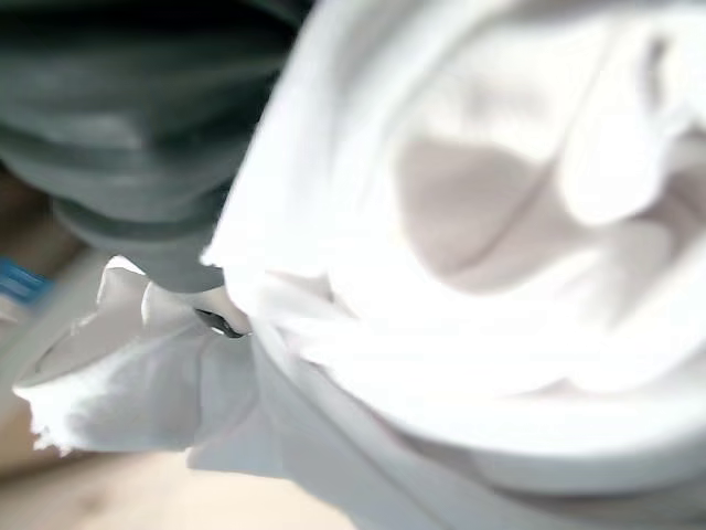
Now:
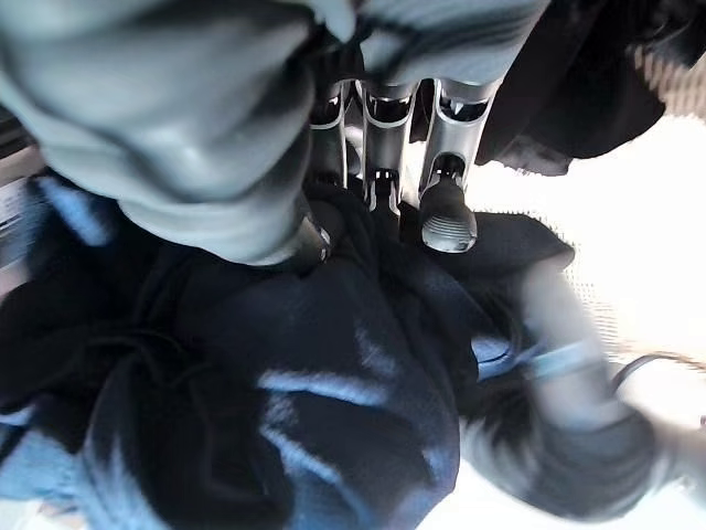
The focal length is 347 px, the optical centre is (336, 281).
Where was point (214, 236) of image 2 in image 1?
moved
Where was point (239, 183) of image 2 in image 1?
moved
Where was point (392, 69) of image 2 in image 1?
moved
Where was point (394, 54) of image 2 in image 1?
moved
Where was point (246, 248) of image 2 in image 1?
moved
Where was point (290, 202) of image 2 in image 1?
moved
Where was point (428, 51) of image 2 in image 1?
moved
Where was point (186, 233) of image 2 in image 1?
moved
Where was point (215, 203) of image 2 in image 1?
moved
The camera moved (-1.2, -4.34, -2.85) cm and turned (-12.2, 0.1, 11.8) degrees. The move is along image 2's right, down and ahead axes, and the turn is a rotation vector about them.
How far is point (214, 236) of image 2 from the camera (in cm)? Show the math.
In image 1: it moved, so can't triangulate
Depth ≈ 6.8 cm
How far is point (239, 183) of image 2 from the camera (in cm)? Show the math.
In image 1: it moved, so can't triangulate
Depth ≈ 5.9 cm
